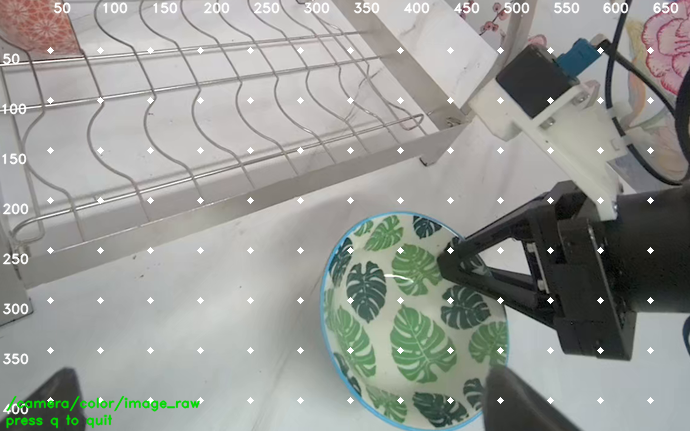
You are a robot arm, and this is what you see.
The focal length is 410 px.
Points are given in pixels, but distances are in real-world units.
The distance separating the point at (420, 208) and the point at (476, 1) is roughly 51.3 cm.
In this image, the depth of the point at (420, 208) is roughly 41.1 cm.
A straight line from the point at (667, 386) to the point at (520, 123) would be 32.2 cm long.
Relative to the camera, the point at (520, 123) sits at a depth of 24.1 cm.
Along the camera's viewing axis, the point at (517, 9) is 33.3 cm out.
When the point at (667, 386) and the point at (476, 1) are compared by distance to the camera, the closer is the point at (667, 386).
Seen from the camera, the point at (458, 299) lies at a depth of 31.5 cm.
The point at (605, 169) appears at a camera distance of 24.5 cm.
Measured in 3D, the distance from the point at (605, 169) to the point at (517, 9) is 15.7 cm.
